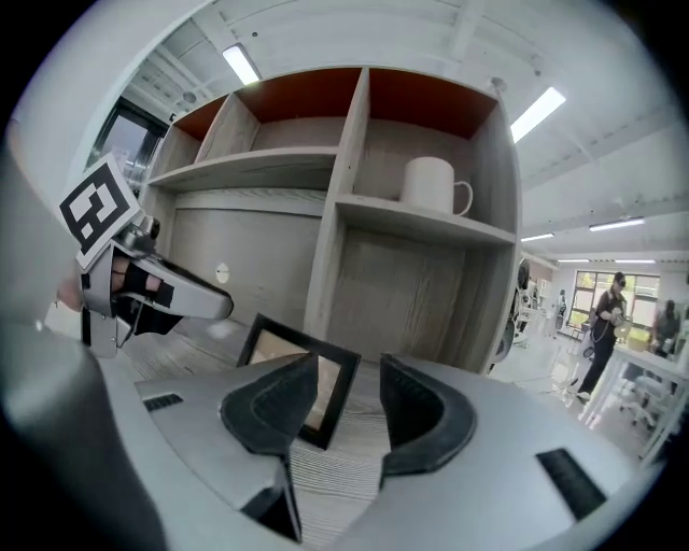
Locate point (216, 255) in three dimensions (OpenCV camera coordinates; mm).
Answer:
(-347, -51, 362)

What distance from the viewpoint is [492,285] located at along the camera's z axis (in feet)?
0.629

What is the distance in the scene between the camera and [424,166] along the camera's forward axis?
0.636ft

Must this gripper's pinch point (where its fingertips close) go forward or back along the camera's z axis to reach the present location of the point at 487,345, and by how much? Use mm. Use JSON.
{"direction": "forward", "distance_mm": 68}

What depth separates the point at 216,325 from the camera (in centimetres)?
31.3

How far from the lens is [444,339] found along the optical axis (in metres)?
0.297

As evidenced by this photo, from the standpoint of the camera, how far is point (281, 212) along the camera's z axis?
325mm

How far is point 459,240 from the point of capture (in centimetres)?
22.6

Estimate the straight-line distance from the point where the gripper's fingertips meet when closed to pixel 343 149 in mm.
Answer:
225

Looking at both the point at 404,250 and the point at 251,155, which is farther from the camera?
the point at 404,250

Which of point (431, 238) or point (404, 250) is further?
point (404, 250)

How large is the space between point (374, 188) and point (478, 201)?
0.687 ft

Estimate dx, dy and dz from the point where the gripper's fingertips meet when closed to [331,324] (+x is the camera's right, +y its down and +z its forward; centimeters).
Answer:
(-2.7, 5.1, 22.5)

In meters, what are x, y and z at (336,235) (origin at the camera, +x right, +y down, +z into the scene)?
(-0.016, -0.056, 0.224)

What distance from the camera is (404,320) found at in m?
0.310

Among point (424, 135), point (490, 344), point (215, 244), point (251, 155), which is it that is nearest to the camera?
point (490, 344)

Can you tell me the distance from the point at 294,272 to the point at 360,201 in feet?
0.713

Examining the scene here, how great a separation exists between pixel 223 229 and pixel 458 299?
571mm

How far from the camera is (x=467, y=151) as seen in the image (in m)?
0.264

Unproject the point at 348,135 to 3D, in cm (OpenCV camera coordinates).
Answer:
(0.1, -18.4, 17.4)

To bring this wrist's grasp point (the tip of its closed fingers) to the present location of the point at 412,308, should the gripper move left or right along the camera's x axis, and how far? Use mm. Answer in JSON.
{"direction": "right", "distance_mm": 137}

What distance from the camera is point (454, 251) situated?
0.285 meters

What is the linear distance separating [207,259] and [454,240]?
22.80 inches

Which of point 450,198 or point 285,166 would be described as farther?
point 285,166

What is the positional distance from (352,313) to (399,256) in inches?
5.81

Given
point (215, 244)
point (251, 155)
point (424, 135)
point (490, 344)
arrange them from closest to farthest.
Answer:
point (490, 344), point (251, 155), point (424, 135), point (215, 244)

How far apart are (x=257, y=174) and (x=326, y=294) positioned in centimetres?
25.5
